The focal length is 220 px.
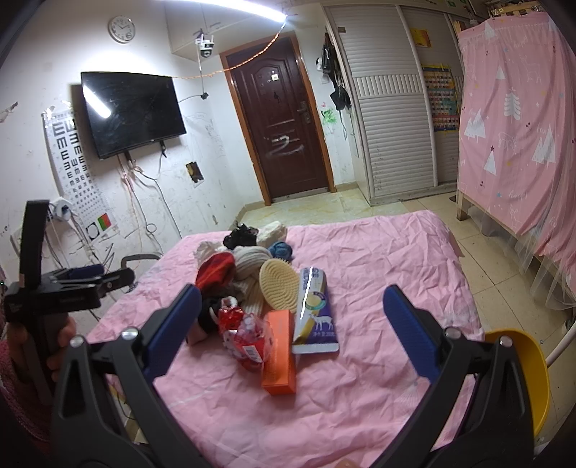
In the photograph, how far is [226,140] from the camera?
2.435m

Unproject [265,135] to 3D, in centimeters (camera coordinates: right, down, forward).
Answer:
(-30.7, -107.4, 243.8)

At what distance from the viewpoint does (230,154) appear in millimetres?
2518

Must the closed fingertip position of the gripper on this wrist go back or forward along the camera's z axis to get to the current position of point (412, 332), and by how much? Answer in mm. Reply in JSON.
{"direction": "back", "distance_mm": 54}

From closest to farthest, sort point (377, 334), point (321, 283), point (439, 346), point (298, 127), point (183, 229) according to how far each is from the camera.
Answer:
point (439, 346)
point (377, 334)
point (321, 283)
point (183, 229)
point (298, 127)

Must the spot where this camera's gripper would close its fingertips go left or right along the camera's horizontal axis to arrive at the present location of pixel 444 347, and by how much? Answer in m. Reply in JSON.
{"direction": "right", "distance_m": 0.056}

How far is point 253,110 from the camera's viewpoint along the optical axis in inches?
90.60

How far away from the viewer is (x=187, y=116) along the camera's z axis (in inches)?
68.67

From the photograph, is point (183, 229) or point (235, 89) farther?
point (235, 89)

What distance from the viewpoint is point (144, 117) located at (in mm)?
1096

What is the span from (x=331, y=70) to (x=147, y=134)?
1.568 m

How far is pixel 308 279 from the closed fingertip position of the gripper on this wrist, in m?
0.132

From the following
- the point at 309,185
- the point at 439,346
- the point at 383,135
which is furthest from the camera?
the point at 309,185

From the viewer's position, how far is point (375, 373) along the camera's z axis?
151 mm

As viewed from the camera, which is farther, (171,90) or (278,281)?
(171,90)

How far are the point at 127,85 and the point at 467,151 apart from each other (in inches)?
91.78

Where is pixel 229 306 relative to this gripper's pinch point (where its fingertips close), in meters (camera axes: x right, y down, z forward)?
(-0.062, 0.040, 0.072)

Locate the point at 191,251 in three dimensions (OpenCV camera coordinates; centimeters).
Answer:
(-22.3, 5.3, 45.6)

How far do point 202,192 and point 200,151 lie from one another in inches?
17.31

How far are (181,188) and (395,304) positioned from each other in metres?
1.775

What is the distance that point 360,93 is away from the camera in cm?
158.0

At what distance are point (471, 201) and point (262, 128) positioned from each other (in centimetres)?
224.7

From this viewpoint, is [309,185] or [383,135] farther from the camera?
[309,185]

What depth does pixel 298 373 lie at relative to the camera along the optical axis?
173 millimetres

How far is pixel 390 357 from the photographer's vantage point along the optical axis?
0.510ft

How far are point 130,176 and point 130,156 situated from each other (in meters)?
0.135

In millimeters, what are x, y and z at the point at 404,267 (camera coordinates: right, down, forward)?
(143, 51, 253)
